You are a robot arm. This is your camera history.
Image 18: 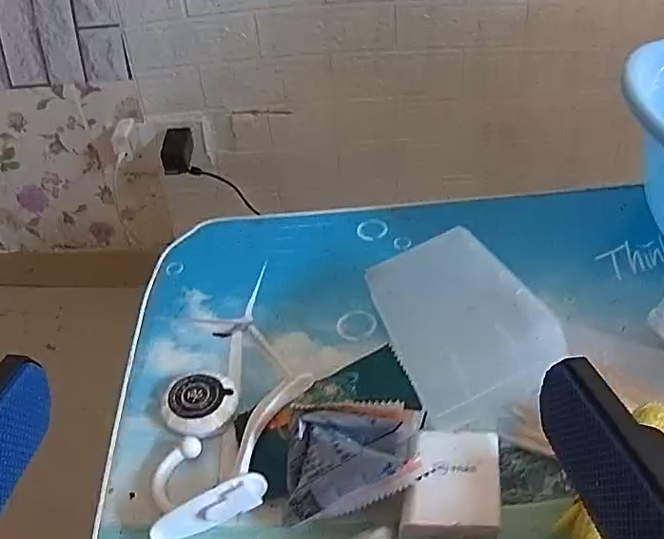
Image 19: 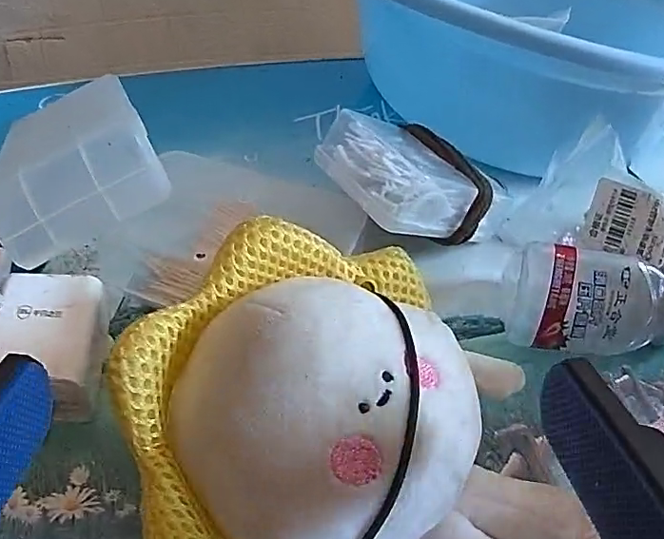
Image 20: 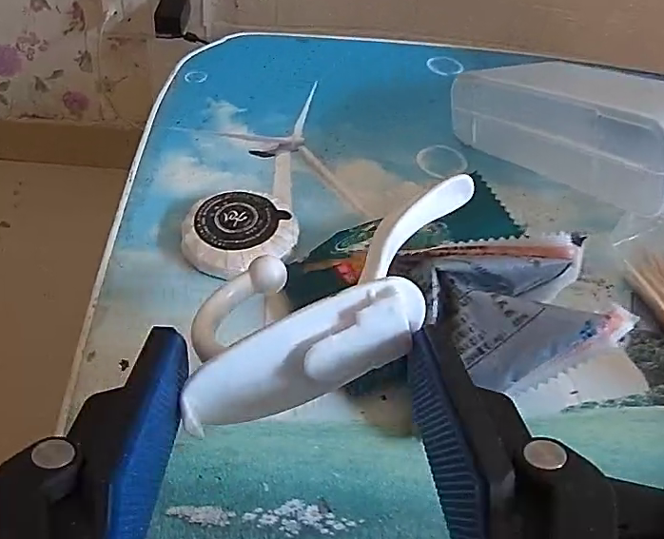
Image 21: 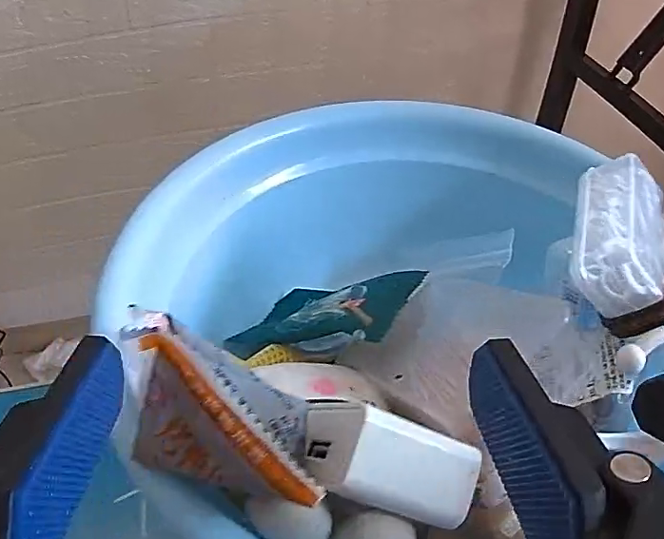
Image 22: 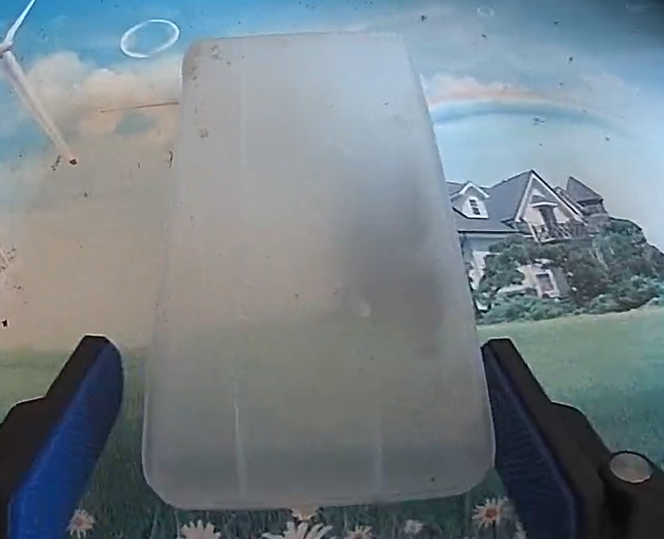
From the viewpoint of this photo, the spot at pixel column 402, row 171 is 4.9 in away.
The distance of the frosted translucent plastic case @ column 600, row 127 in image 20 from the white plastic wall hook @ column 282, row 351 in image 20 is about 4.8 in.
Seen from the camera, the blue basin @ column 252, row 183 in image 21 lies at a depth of 10.4 in.
